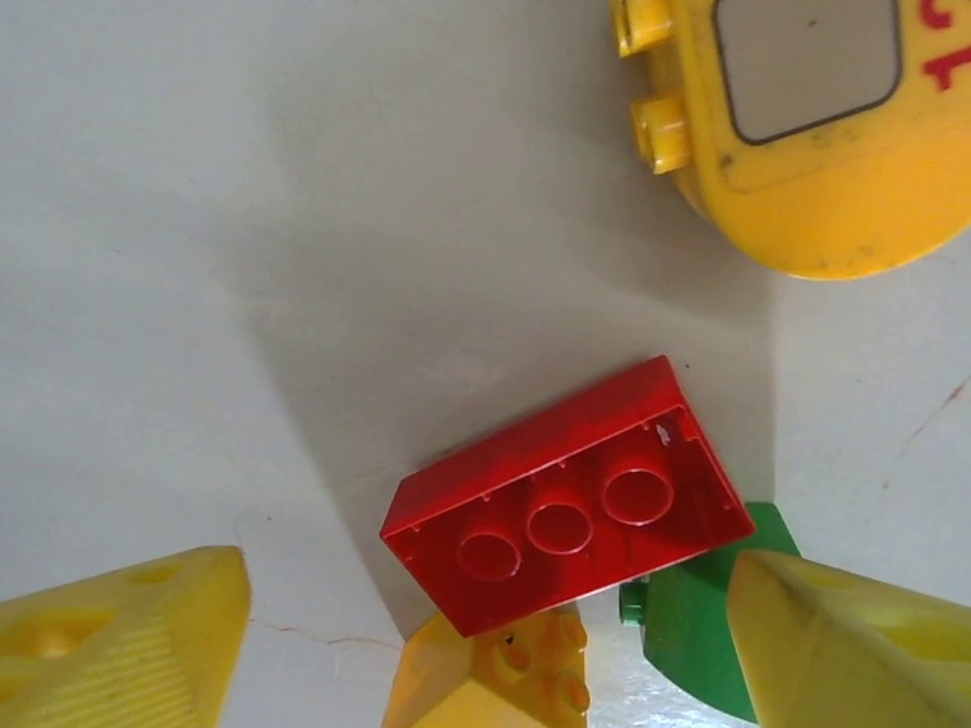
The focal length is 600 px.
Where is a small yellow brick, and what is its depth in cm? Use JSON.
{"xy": [499, 668], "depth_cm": 12.3}
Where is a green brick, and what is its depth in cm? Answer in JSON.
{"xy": [691, 615], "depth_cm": 11.7}
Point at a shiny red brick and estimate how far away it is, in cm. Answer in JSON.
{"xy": [569, 516], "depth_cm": 11.5}
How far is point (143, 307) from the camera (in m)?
0.128
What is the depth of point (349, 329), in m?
0.124
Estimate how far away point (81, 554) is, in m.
0.162
